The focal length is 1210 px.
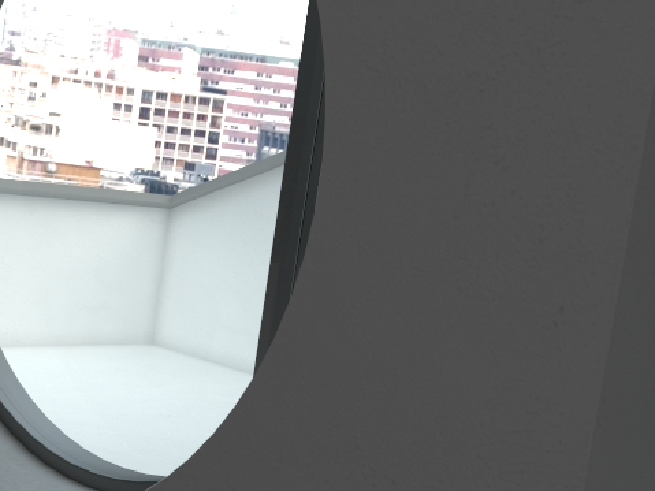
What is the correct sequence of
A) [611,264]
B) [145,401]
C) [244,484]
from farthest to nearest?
[145,401] > [244,484] > [611,264]

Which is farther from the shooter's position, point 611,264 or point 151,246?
point 151,246

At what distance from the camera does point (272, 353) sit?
1956 millimetres

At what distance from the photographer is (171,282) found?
22257mm

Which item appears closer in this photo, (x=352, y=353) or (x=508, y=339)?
(x=508, y=339)

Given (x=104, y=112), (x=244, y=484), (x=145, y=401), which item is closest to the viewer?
(x=244, y=484)

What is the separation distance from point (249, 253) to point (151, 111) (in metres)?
10.3

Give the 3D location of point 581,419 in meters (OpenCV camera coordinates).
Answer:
(0.33, 0.23, 1.64)

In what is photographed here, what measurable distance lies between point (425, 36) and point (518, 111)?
0.64 feet

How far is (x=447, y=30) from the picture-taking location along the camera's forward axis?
1.79 m

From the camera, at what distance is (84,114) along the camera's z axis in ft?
101

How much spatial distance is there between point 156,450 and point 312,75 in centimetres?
671

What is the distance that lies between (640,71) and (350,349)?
58 centimetres

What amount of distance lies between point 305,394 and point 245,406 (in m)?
0.13

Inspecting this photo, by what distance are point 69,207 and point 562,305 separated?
801 inches

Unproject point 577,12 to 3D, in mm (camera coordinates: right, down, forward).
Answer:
(330, -309, 1667)

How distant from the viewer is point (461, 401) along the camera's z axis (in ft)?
5.73

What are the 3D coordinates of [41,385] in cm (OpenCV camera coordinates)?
(-488, 239, 2033)

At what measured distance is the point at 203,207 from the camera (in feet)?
73.2

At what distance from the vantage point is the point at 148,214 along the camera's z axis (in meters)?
22.1

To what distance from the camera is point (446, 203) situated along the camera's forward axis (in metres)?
1.77

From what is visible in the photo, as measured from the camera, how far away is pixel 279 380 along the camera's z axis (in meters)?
1.95

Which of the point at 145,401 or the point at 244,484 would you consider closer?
the point at 244,484
